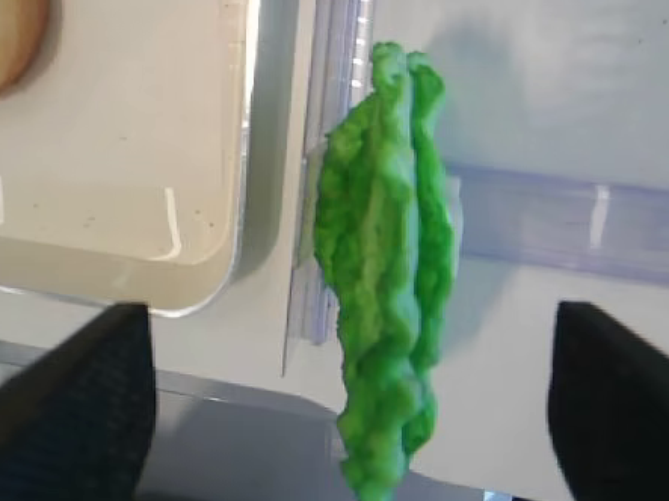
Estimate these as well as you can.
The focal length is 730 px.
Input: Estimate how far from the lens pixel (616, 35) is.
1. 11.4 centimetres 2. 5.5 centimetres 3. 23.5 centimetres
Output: 3
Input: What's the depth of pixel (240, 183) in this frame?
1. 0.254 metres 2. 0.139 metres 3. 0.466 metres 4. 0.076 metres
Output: 1
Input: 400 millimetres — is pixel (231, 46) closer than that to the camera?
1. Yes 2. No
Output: 1
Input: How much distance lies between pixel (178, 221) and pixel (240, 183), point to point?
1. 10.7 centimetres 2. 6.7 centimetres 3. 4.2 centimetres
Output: 3
